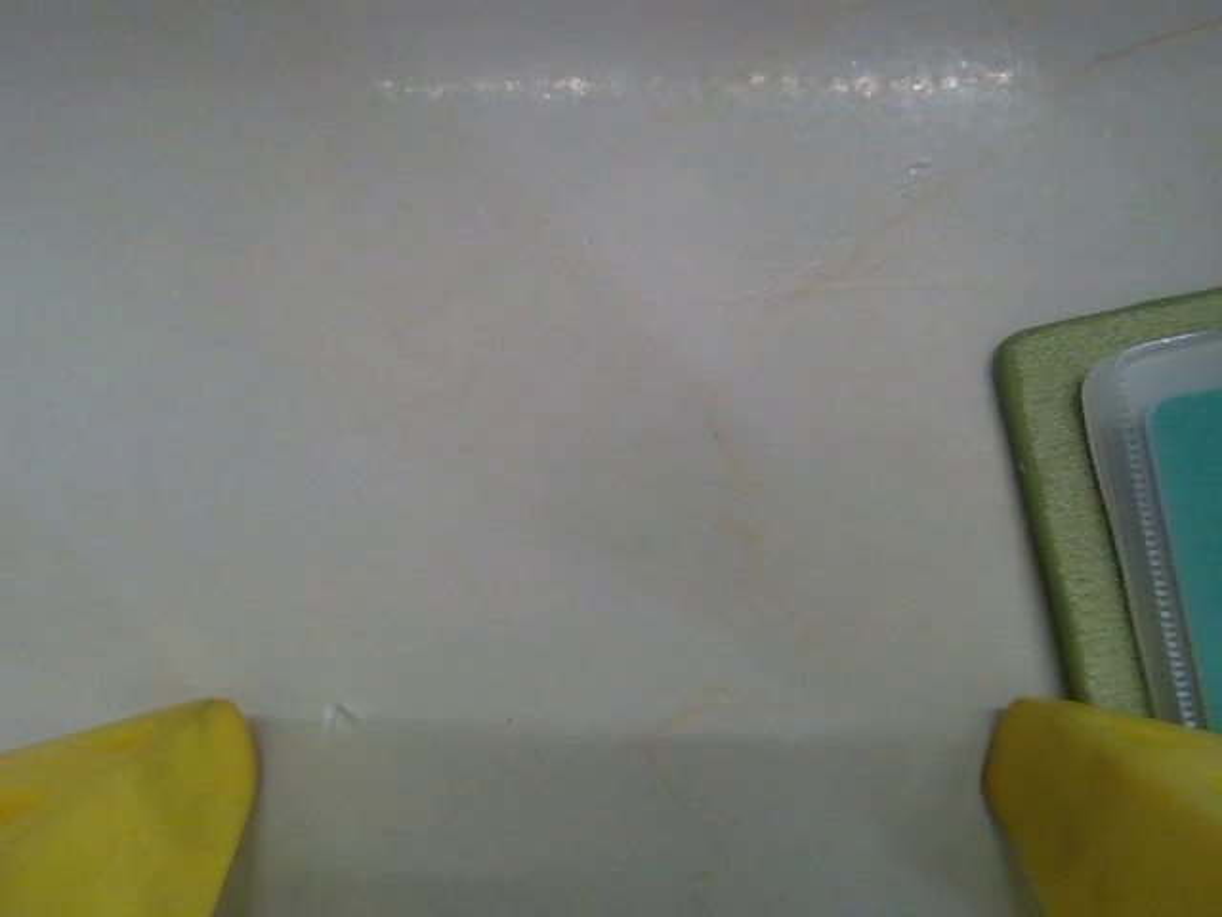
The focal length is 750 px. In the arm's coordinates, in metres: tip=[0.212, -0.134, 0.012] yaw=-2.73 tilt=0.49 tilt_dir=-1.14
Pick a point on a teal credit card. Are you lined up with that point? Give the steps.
Teal credit card: at (1186, 425)
Where the gripper would land: (624, 734)
Gap right in the picture ~ 0.067 m
Gap up in the picture ~ 0.038 m
Picture right, in the arm's axes = (cos(yaw), sin(yaw)) = (cos(-2.73), sin(-2.73)) = (-0.916, -0.400)
Picture up, in the arm's axes = (-sin(yaw), cos(yaw)) = (0.400, -0.916)
Move = gap right * picture right + gap up * picture up = 0.067 * (-0.916, -0.400) + 0.038 * (0.400, -0.916) = (-0.046, -0.062) m
New position = tip + move = (0.212, -0.134) + (-0.046, -0.062) = (0.166, -0.196) m
Length of the move = sqrt((-0.046)**2 + (-0.062)**2) = 0.077 m
Lined up (within 0.02 m)? 0.077 >= 0.02, so no
